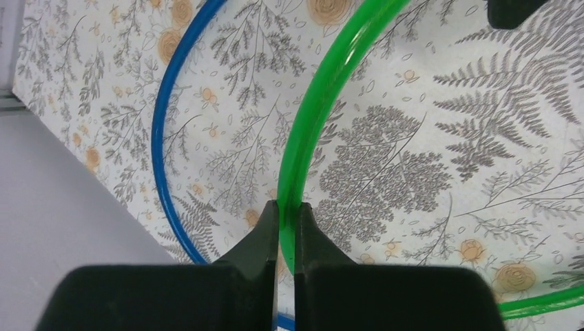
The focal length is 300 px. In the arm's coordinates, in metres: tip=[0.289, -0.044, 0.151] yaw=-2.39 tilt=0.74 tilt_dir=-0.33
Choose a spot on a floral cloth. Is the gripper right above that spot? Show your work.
Floral cloth: at (445, 185)
Spot straight below the gripper: (350, 155)
Gap right in the image ~ 0.083 m
Gap up in the image ~ -0.020 m
Image right, in the arm's axes = (cos(yaw), sin(yaw)) = (cos(-2.39), sin(-2.39)) = (-0.731, -0.683)
Image up, in the arm's axes = (-sin(yaw), cos(yaw)) = (0.683, -0.731)
Move = gap right * image right + gap up * image up = 0.083 * (-0.731, -0.683) + (-0.020) * (0.683, -0.731) = (-0.074, -0.042) m
Target = tip + move = (0.289, -0.044) + (-0.074, -0.042) = (0.215, -0.086) m
Distance to move = sqrt((-0.074)**2 + (-0.042)**2) = 0.085 m
Lined up (within 0.02 m)? 0.085 >= 0.02, so no
